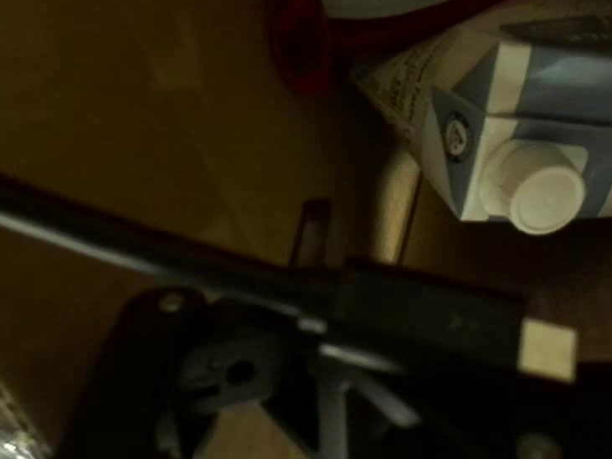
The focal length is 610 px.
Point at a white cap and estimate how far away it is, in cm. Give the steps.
Location: (532, 189)
Opposite edges: (488, 158), (578, 210)
Size in the image = sqrt((578 - 488)**2 + (210 - 158)**2) = 104 px
Actual size ~ 3.2 cm
Depth = focal length * actual size / size in the image = 610 * 3.2 / 104 = 18.8 cm
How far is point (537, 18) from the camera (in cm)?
21.5
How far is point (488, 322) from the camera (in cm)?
9.2
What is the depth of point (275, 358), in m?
0.12
